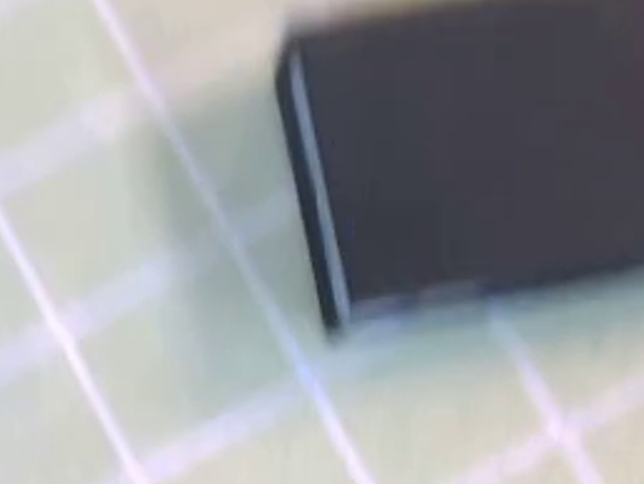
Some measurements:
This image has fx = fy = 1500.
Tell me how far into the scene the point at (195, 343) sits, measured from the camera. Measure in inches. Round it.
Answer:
15 inches
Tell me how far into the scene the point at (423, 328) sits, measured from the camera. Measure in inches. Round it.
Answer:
15 inches
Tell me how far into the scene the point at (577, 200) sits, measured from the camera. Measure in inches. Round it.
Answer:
14 inches
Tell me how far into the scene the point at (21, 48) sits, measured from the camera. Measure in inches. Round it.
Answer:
15 inches
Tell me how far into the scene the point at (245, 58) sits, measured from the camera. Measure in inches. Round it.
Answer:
15 inches
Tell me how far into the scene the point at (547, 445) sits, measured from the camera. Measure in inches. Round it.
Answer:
15 inches
